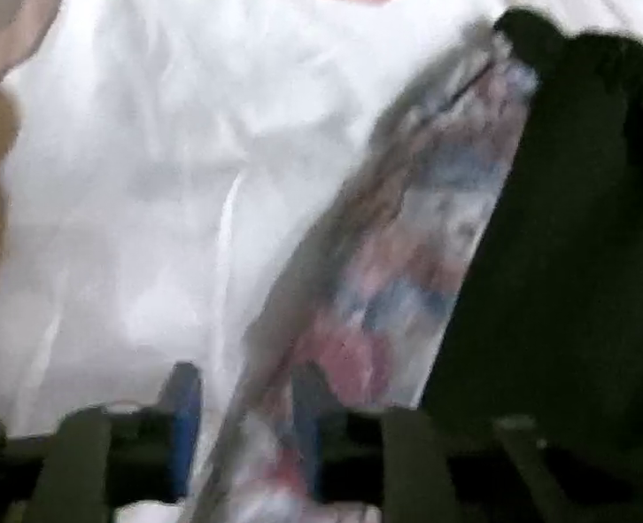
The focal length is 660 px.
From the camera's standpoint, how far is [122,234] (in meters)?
0.228

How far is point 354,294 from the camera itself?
0.217 meters

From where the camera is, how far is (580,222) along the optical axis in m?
0.246

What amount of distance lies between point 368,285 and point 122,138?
0.113 meters

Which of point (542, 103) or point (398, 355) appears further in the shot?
point (542, 103)

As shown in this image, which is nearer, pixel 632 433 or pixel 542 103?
pixel 632 433

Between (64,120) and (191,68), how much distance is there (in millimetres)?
57

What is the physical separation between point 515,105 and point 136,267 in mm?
171

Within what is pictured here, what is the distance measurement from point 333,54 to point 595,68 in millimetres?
128

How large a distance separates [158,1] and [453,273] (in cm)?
16.5

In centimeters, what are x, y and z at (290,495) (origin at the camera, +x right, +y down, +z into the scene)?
(-0.8, 6.9, 18.5)

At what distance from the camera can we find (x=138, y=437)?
0.099 metres

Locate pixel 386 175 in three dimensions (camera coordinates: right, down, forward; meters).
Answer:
(0.025, -0.032, 0.244)

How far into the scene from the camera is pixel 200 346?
0.703 feet

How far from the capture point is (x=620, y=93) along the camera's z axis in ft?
0.920

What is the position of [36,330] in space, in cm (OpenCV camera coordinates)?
(-9.5, 2.4, 20.5)

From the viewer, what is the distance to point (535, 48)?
0.941 feet

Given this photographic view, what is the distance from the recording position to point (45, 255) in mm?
218

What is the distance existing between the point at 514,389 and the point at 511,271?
4.4cm

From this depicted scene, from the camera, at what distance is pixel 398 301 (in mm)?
218

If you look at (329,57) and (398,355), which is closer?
(398,355)
